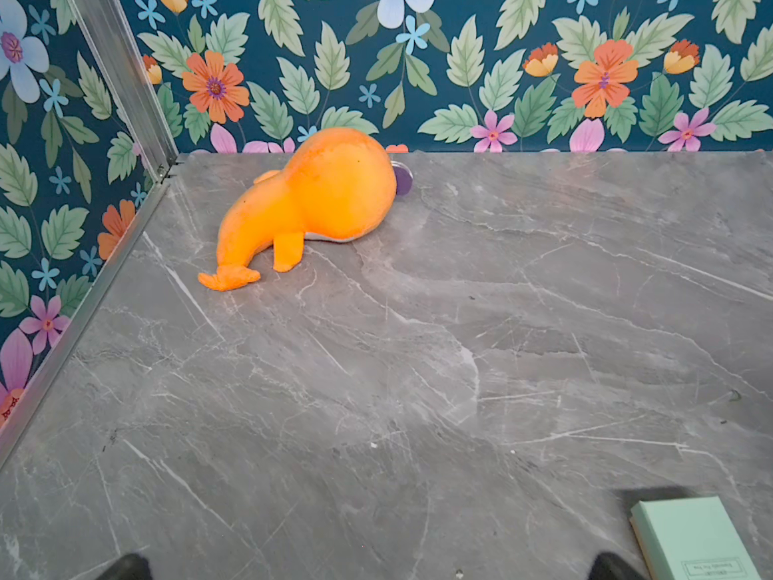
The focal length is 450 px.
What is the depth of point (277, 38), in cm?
54.2
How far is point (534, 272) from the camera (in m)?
0.452
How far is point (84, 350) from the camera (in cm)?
42.7
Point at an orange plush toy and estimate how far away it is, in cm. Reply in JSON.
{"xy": [329, 196], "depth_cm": 44.0}
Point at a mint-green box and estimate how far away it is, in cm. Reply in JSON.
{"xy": [702, 567], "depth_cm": 26.5}
